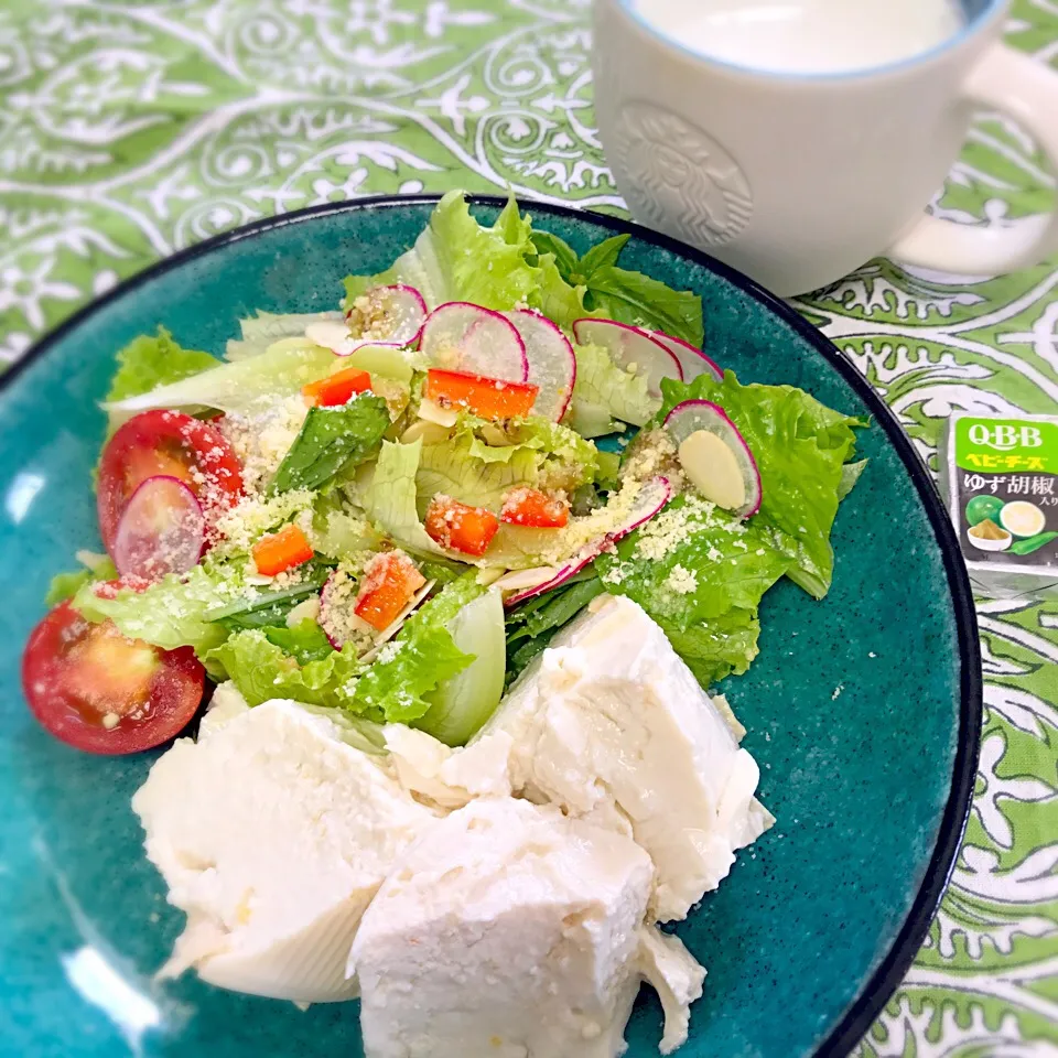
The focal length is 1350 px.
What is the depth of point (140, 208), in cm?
34.7
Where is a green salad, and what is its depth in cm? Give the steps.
Location: (428, 497)
Opposite edges: (51, 590), (864, 424)
Apparent size = sqrt((864 - 51)^2 + (590 - 424)^2) = 830 px
True size: about 16.1 cm
Depth = focal length * true size / apparent size = 1350 * 16.1 / 830 = 26.2 cm
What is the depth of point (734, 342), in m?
0.272
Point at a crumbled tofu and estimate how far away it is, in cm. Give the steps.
Location: (644, 726)
Opposite edges: (551, 645), (727, 872)
Apparent size = sqrt((727 - 551)^2 + (872 - 645)^2) = 287 px
True size: about 4.9 cm
Depth = focal length * true size / apparent size = 1350 * 4.9 / 287 = 23.0 cm
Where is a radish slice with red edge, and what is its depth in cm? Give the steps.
Location: (601, 543)
Opposite edges: (506, 605), (671, 486)
Apparent size = sqrt((671 - 506)^2 + (605 - 486)^2) = 203 px
True size: about 3.9 cm
Depth = focal length * true size / apparent size = 1350 * 3.9 / 203 = 25.9 cm
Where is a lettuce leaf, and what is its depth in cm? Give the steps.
Location: (343, 669)
Opposite edges: (213, 669), (471, 656)
Apparent size = sqrt((471 - 213)^2 + (669 - 656)^2) = 258 px
True size: about 4.7 cm
Depth = focal length * true size / apparent size = 1350 * 4.7 / 258 = 24.6 cm
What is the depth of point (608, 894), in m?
0.215
